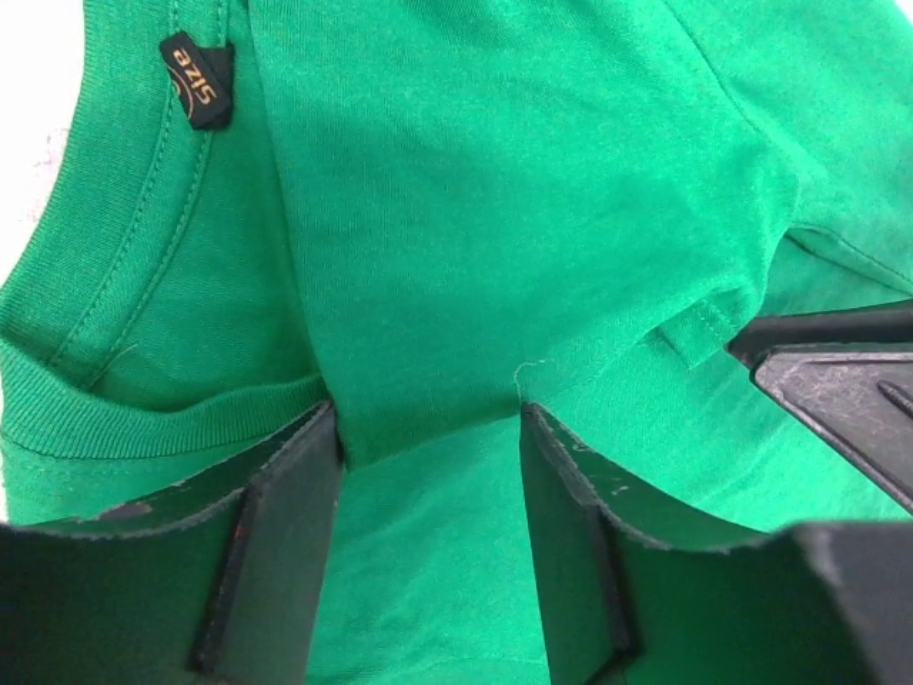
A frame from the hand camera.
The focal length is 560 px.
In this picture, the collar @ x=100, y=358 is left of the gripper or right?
left
